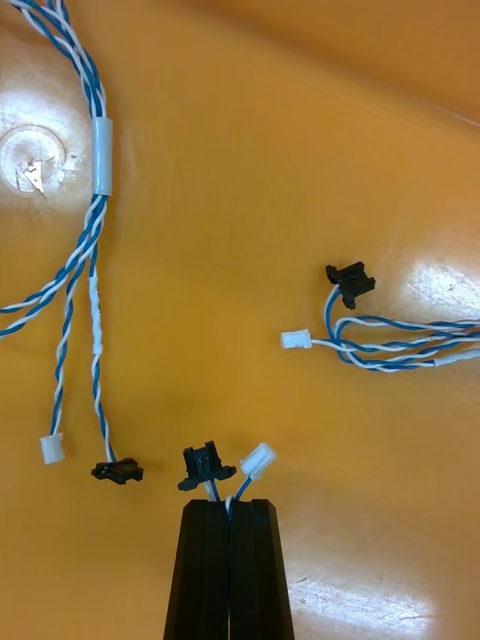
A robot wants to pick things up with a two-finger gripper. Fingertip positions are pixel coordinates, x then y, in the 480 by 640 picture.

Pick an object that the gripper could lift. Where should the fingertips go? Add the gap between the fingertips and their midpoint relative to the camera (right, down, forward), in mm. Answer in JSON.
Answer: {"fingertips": [[114, 499], [134, 421]], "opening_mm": 28, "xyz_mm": [-34, 45, 125]}

